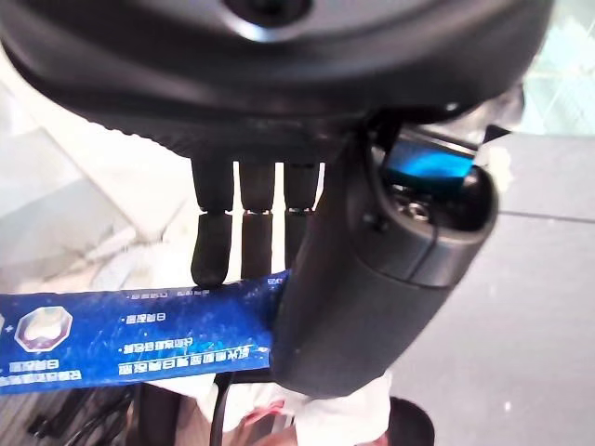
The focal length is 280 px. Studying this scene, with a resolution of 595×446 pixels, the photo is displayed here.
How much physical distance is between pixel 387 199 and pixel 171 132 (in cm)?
4.5

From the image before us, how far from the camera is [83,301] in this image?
0.352 feet

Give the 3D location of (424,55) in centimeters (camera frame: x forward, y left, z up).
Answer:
(3.9, -1.8, 2.5)

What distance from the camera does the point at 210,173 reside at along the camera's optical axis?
0.398 ft

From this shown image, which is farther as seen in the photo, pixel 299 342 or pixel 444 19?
pixel 299 342

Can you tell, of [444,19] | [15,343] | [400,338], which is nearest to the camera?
[444,19]

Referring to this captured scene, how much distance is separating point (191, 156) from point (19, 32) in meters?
0.05

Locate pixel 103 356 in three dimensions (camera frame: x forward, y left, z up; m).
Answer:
(0.099, 0.069, -0.044)

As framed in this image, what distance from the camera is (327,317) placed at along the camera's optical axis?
0.07 meters

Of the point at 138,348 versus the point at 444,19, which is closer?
the point at 444,19

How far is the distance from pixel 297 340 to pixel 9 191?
0.12m

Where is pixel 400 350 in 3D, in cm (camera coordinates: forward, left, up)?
(6.5, -2.4, -2.7)

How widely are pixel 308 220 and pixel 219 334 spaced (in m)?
0.07

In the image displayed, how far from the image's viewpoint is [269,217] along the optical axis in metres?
0.15

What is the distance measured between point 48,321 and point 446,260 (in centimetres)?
12.8

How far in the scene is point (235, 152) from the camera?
0.248 ft

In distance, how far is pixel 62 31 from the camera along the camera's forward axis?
0.04 metres

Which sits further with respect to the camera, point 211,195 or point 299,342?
point 211,195

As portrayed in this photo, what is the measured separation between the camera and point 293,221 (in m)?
0.15

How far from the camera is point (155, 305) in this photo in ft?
0.36

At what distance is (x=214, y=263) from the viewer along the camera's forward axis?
4.81 inches

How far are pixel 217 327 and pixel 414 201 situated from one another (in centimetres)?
8.8

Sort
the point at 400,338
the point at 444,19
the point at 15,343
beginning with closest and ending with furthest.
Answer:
1. the point at 444,19
2. the point at 400,338
3. the point at 15,343
